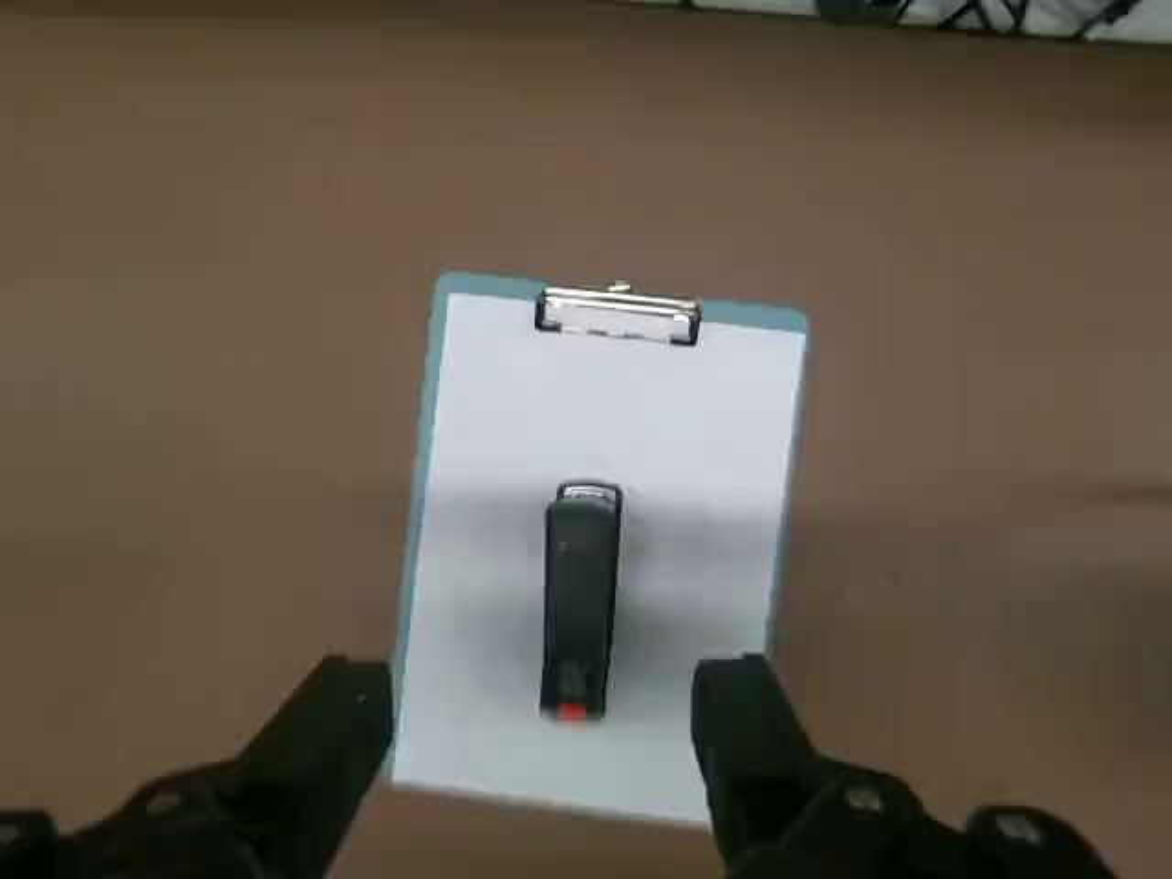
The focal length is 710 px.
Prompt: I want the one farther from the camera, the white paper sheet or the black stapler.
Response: The white paper sheet.

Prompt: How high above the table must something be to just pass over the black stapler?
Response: 0.088 m.

